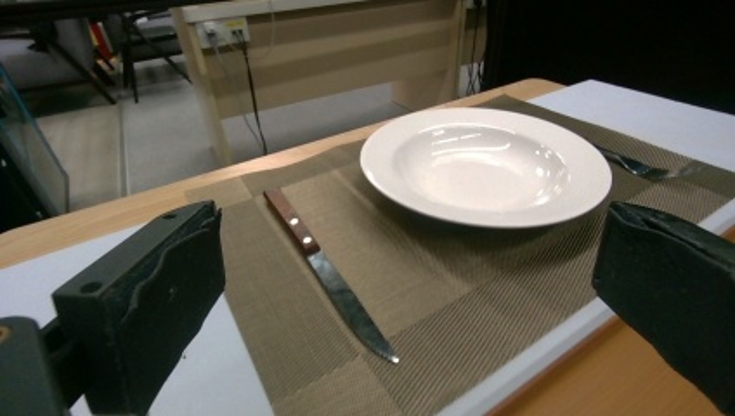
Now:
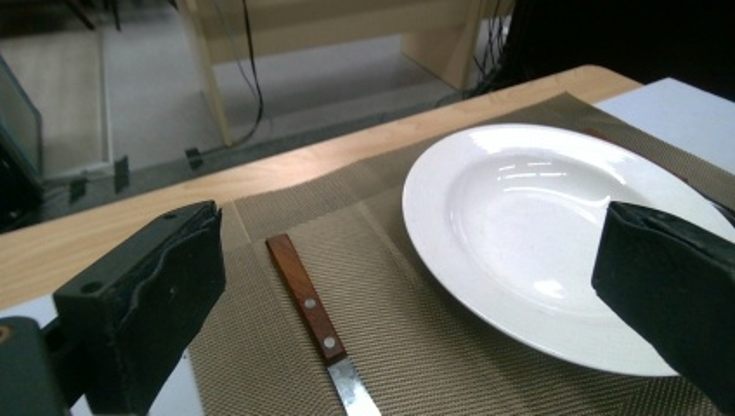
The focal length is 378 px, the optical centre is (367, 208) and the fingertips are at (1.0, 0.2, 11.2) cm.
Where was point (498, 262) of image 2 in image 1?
[435, 192]
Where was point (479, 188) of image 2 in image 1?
[422, 151]
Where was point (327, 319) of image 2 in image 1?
[306, 228]
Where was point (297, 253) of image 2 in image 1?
[287, 200]
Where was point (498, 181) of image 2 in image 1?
[437, 144]
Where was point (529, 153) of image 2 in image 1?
[460, 126]
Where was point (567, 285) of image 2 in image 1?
[485, 201]
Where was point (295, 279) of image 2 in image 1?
[284, 210]
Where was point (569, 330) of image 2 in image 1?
[489, 215]
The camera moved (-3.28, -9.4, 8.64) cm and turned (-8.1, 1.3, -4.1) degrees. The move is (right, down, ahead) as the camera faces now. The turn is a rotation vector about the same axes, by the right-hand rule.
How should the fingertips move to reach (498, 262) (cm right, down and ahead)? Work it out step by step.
In image 1: (435, 192)
Lens distortion: small
Without the rotation = (435, 192) rotated by (8.1, -1.3, 4.1) degrees = (430, 143)
Shift in y = 143 − 262 = -119 px
Pixels from centre = 143 − 208 = -65 px
Depth = (focal length × move down − pixels from centre × move ahead) / shift = (378 × (-9.4) − (-65) × 8.64) / (-119) = (-3553.2 − (-561.6)) / (-119) = -2991.6 / (-119) = 25.1 cm
Right of the camera = (x − centre x) × depth / focal length = (498 − 367) × 25.1 / 378 = 8.7 cm
Down from the camera = (y − centre y) × depth / focal length = (262 − 208) × 25.1 / 378 = 3.6 cm
From the fingertips = (right, down, depth) − fingertips = (8.7, 3.6, 25.1) − (1.0, 0.2, 11.2) = (7.7, 3.4, 13.9) cm
Would the fingertips close on that exact spot? no
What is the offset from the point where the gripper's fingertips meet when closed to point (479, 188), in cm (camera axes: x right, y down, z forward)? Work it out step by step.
In image 1: (422, 151)
Lens distortion: small
Without the rotation = (422, 151) rotated by (8.1, -1.3, 4.1) degrees = (421, 99)
Shift in y = 99 − 188 = -89 px
Pixels from centre = 99 − 208 = -109 px
Depth = (focal length × move down − pixels from centre × move ahead) / shift = (378 × (-9.4) − (-109) × 8.64) / (-89) = (-3553.2 − (-941.76)) / (-89) = -2611.44 / (-89) = 29.3 cm
Right of the camera = (x − centre x) × depth / focal length = (479 − 367) × 29.3 / 378 = 8.7 cm
Down from the camera = (y − centre y) × depth / focal length = (188 − 208) × 29.3 / 378 = -1.6 cm
From the fingertips = (right, down, depth) − fingertips = (8.7, -1.6, 29.3) − (1.0, 0.2, 11.2) = (7.7, -1.8, 18.1) cm
Would the fingertips close on that exact spot? no
